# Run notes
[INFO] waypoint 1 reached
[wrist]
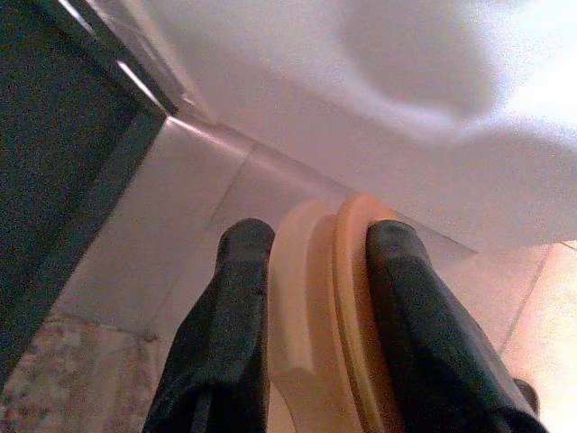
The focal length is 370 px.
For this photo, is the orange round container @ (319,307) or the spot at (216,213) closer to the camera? The orange round container @ (319,307)
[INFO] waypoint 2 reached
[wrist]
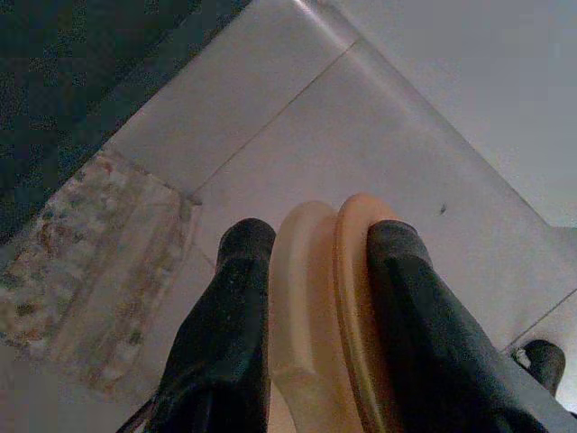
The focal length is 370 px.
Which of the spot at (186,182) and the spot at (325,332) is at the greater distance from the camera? The spot at (186,182)
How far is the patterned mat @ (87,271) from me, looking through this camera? 59.9 centimetres
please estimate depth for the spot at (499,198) 60.8 centimetres
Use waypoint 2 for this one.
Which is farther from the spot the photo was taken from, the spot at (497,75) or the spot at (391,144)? The spot at (391,144)
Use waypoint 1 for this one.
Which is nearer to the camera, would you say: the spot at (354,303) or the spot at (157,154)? The spot at (354,303)
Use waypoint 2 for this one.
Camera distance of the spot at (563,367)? 58.6 centimetres
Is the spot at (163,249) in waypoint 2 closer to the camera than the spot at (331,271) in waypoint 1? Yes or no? No
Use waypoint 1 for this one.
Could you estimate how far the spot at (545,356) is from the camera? 60.5 centimetres
